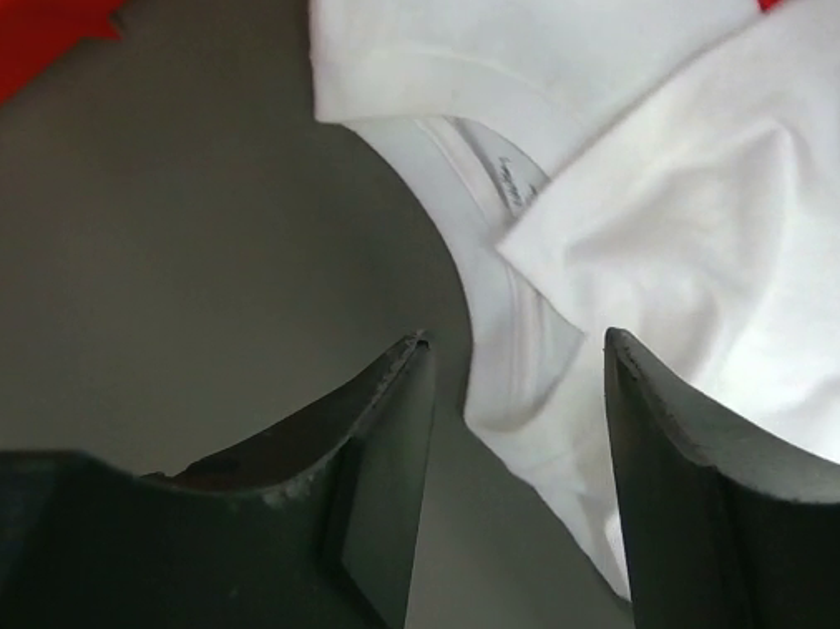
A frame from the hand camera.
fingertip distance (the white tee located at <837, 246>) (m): 0.159
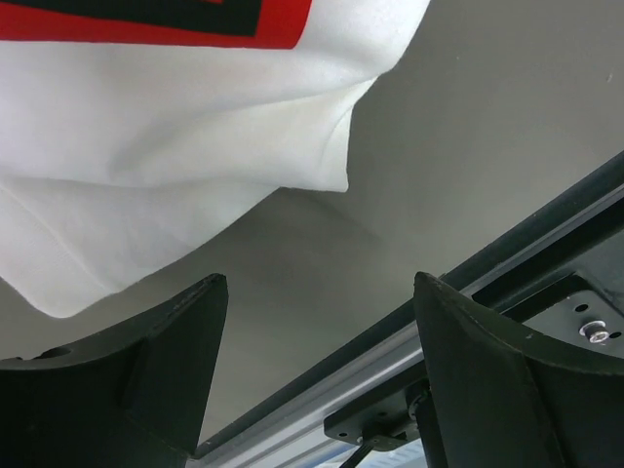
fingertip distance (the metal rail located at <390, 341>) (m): 0.106
